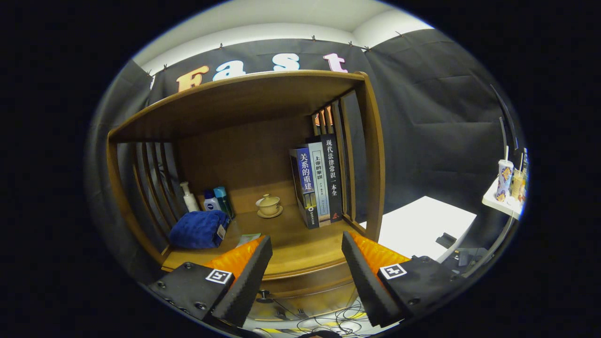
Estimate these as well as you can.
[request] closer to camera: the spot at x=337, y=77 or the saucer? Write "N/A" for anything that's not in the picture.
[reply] spot at x=337, y=77
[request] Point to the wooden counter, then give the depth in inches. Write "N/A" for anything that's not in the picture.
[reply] x=300, y=250, 12.9 inches
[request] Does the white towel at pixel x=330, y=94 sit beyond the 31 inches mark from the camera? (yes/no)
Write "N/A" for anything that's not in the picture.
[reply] N/A
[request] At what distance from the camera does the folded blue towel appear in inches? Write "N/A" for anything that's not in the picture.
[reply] 13.7
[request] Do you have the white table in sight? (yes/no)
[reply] yes
